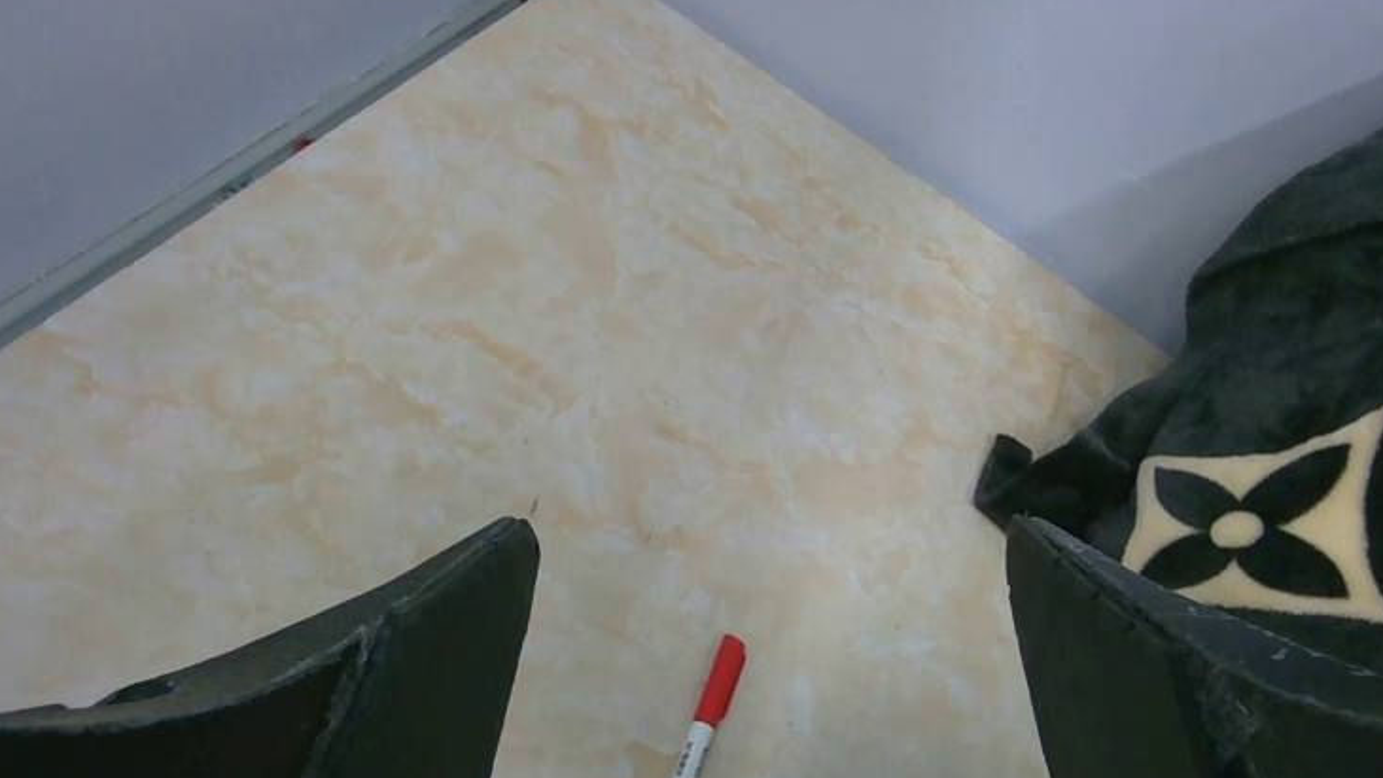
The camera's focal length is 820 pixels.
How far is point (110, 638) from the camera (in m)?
0.298
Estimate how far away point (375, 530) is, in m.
0.351
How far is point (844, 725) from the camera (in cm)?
39.1
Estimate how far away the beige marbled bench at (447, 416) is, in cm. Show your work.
Physical size ≈ 46.3 cm
Endpoints: (18, 341), (972, 509)
Apparent size = √((972 − 18)² + (509 − 341)²) = 969 px
Depth = focal length × physical size / apparent size = 820 × 46.3 / 969 = 39.2 cm
